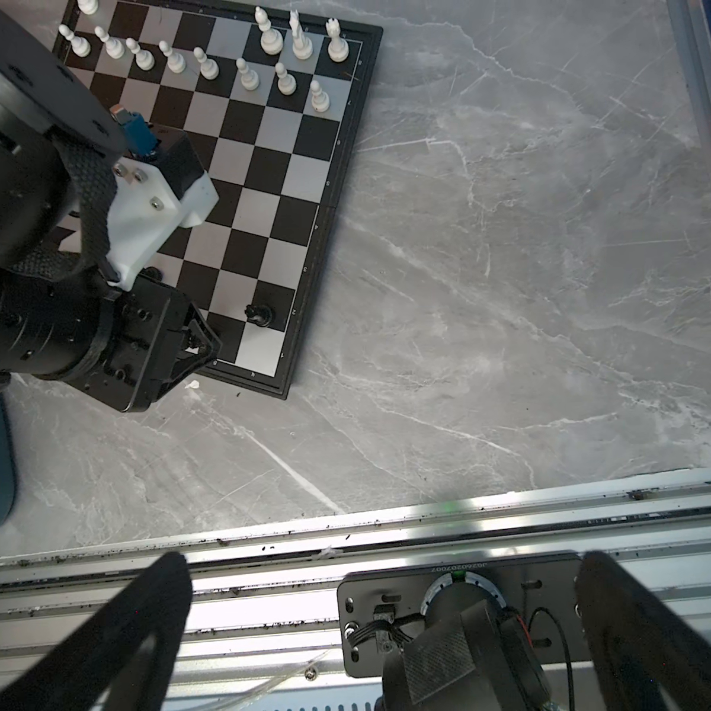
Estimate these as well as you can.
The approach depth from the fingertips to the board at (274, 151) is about 32.6 cm.
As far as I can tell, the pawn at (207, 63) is 35.9 cm from the camera.
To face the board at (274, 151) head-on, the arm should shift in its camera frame up.
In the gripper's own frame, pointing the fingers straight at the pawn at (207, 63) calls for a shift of 15.2 cm left and 13.8 cm up.
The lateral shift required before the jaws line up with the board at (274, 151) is 9.0 cm left.
